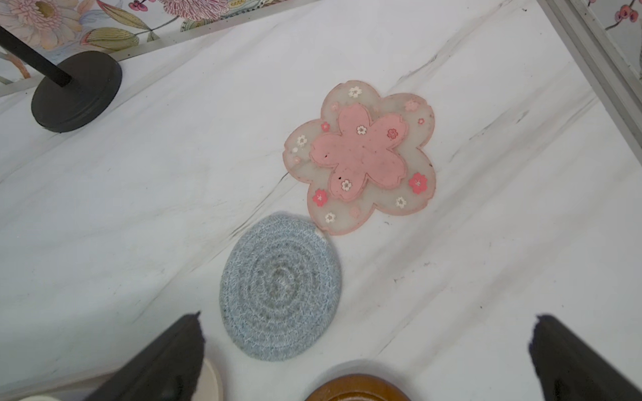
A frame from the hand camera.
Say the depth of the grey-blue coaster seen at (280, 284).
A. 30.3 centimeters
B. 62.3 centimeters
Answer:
A
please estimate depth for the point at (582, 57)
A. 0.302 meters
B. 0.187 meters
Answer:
A
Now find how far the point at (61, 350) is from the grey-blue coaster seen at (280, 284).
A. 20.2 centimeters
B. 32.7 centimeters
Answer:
A
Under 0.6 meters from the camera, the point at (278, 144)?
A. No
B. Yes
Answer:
B
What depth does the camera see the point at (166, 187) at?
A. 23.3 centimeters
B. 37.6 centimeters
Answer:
B
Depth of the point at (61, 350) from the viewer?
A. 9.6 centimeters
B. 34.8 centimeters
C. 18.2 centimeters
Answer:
B
